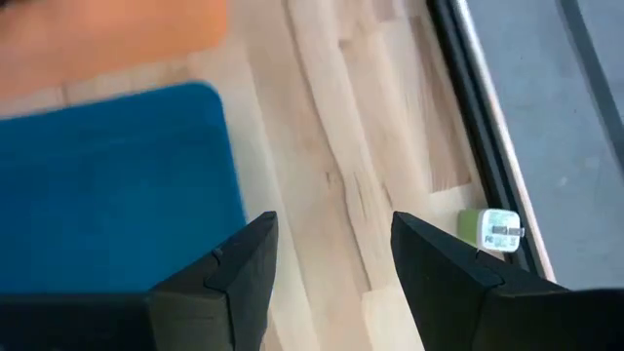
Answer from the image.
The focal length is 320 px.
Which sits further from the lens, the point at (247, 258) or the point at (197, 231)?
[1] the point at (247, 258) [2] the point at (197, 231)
2
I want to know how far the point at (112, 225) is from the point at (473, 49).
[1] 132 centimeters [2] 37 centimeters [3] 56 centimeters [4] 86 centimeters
2
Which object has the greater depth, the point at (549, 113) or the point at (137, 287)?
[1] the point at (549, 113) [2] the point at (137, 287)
1
